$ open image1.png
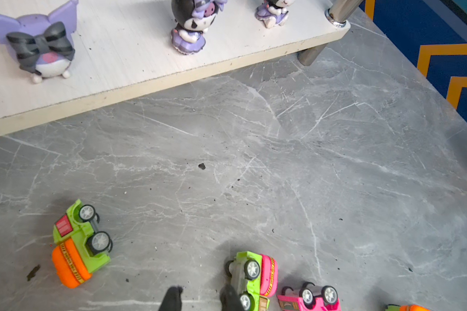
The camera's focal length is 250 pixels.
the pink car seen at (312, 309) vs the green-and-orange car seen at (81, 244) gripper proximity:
The green-and-orange car.
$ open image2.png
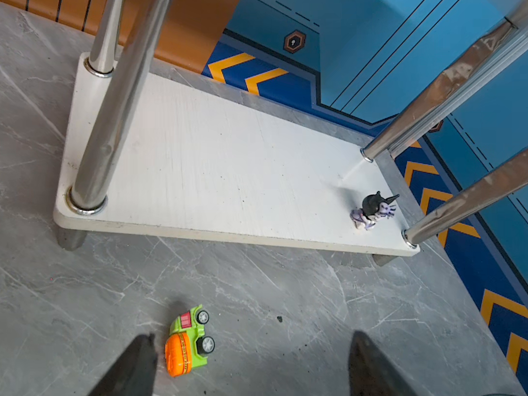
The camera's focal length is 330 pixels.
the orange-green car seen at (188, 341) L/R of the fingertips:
Left.
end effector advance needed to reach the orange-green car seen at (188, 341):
0.129 m.
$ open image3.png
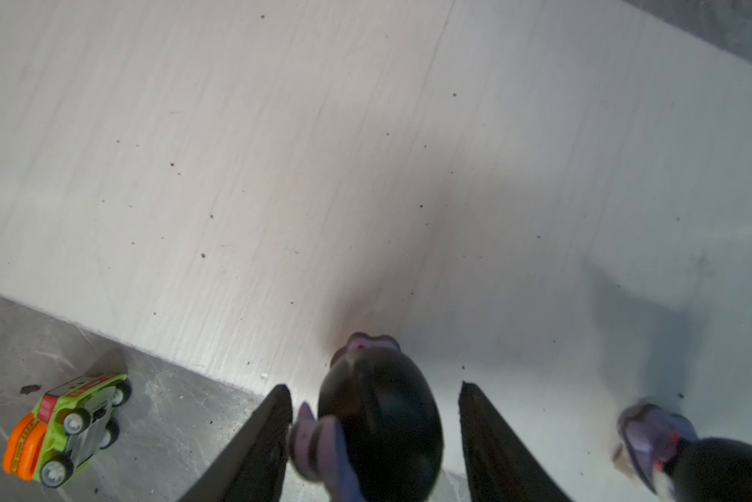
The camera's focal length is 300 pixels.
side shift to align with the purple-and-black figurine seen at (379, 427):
0.002 m to the right.
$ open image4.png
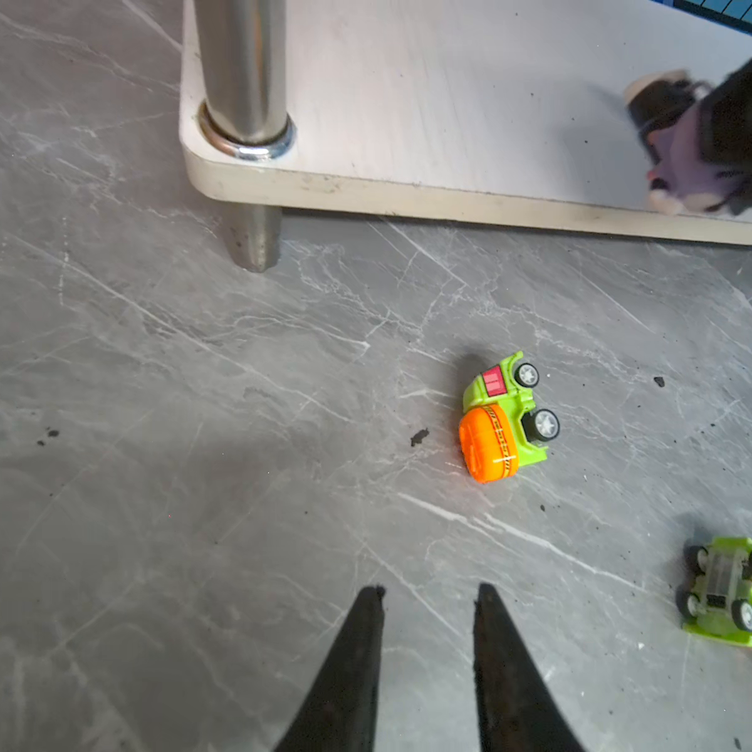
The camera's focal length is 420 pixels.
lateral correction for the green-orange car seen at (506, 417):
0.035 m to the right.
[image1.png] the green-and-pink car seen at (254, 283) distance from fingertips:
0.113 m.
